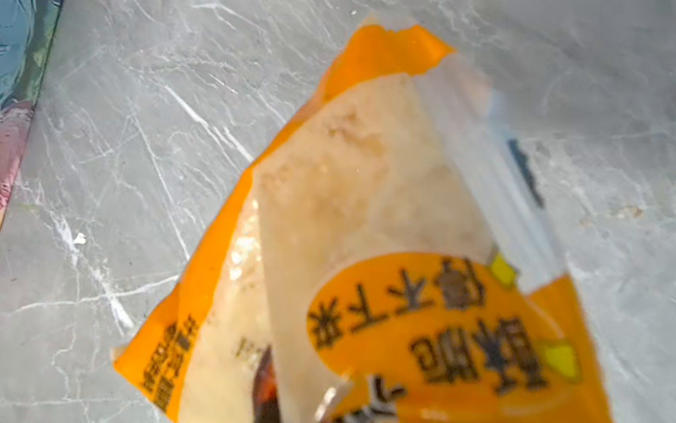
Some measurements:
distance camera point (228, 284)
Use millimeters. 110 mm
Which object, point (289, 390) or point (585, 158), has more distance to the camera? point (585, 158)
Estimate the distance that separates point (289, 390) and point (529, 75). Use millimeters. 175 mm
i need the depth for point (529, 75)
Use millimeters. 218 mm
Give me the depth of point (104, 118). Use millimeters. 279 mm
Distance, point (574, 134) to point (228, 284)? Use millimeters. 162 mm
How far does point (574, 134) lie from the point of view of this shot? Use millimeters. 216 mm
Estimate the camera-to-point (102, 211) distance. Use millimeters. 281 mm
